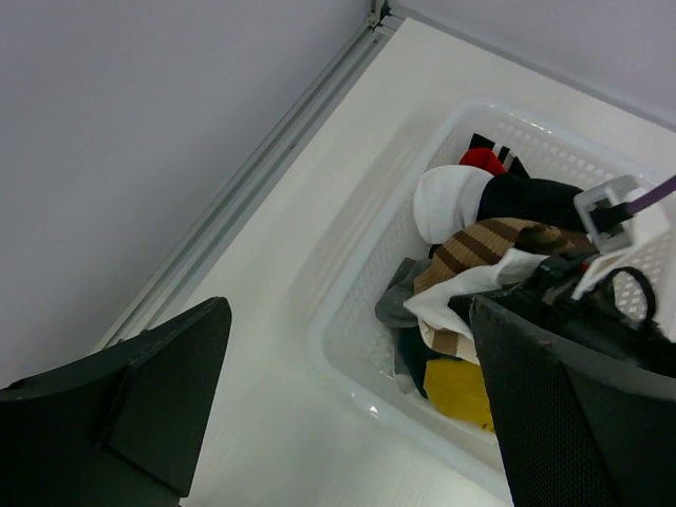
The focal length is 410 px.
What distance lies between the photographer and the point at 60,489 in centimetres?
7.0

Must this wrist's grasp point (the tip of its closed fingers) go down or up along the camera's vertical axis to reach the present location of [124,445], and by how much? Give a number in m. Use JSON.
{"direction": "down", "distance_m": 0.020}

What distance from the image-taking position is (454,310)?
359 millimetres

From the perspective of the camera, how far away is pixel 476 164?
1.468ft

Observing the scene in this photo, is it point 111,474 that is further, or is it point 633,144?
point 633,144

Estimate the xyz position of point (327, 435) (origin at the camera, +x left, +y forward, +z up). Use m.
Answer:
(0.015, 0.406, -0.180)

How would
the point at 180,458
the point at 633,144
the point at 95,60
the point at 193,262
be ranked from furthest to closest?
the point at 633,144 > the point at 193,262 > the point at 95,60 > the point at 180,458

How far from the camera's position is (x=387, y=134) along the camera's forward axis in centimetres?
55.3

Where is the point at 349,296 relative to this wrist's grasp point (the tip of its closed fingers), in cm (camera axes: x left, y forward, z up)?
(-0.4, 21.9, -1.8)

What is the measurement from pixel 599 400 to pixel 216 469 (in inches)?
15.94

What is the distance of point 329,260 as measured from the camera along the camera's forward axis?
480 mm

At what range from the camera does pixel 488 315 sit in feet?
0.426

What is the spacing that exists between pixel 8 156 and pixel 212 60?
0.693ft

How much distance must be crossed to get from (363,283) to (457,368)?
11.4 cm

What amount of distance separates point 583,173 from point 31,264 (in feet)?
1.780

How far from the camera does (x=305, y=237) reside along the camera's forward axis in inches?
19.31

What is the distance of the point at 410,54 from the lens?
0.613 meters

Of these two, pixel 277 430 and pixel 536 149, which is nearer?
pixel 277 430

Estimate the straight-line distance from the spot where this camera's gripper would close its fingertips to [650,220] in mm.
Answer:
203

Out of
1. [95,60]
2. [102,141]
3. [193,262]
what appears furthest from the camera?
[193,262]

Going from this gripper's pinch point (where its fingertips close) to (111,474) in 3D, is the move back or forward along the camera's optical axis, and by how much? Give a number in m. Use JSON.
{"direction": "back", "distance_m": 0.069}

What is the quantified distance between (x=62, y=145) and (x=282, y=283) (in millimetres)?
242

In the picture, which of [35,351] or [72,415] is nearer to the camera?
[72,415]

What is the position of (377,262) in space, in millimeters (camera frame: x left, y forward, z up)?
(-34, 407, -8)

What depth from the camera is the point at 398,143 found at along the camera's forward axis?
0.548 m

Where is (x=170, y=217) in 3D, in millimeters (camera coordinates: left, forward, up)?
(205, 488, 44)

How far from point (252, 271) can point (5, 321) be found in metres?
0.227
